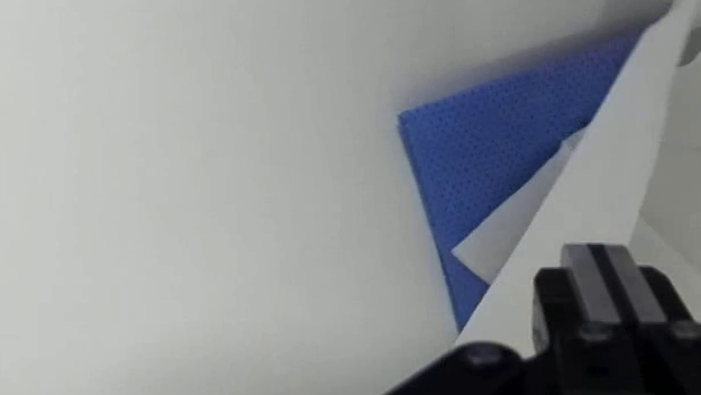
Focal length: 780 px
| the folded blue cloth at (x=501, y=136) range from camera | 32.0 cm |
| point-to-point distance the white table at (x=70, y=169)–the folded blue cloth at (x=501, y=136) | 17.0 cm |
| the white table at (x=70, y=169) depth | 31.3 cm |
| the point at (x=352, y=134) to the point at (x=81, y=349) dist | 15.8 cm |
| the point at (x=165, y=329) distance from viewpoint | 36.3 cm |
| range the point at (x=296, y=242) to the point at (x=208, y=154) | 5.6 cm |
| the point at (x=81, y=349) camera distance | 36.2 cm |
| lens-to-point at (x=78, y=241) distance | 33.1 cm |
